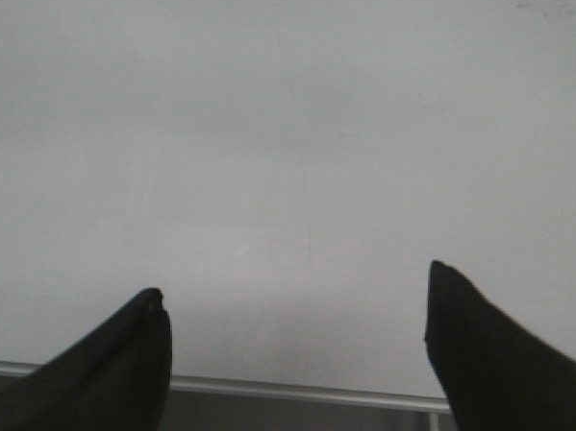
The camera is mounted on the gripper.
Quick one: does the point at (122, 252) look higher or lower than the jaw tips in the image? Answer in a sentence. In the image, the point at (122, 252) appears higher than the jaw tips.
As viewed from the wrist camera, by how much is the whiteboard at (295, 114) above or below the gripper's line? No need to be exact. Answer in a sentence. Move 1 cm up.
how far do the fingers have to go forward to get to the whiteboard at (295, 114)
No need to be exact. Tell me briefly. About 20 cm, forward only.
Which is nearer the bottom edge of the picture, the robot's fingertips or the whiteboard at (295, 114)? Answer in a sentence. The robot's fingertips are nearer the bottom of the picture than the whiteboard at (295, 114).
